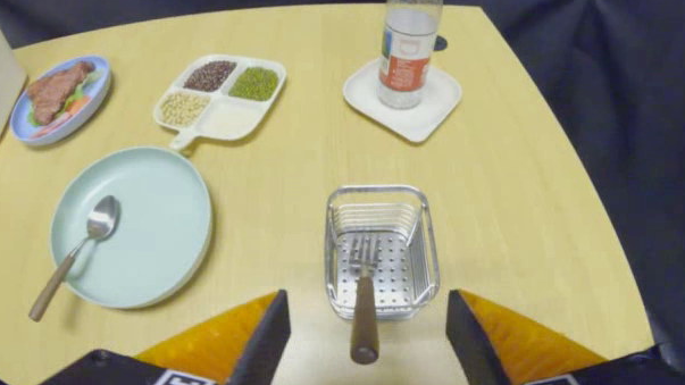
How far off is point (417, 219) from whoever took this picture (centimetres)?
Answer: 29.8 centimetres.
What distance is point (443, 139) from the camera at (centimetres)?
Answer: 41.8 centimetres.
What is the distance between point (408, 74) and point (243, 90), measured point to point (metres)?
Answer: 0.221 metres.
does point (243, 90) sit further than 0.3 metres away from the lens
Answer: Yes.
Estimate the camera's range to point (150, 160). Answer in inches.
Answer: 15.2 inches.
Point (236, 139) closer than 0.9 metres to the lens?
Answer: Yes.
